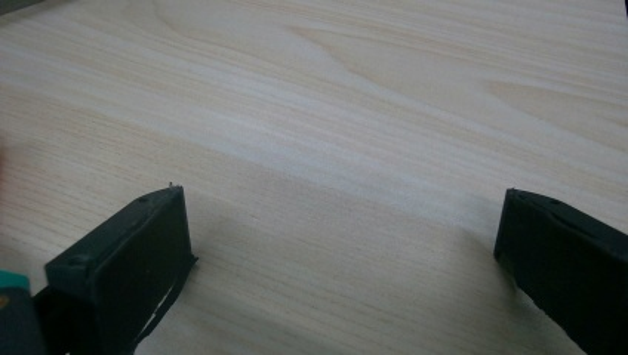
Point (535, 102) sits 12.6 centimeters from the camera.
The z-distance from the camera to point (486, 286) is 9.4 centimeters.
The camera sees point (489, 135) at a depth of 11.8 centimeters.
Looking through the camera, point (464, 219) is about 10.3 centimeters away.
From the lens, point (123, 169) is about 11.1 centimeters away.
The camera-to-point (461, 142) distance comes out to 11.7 centimeters.
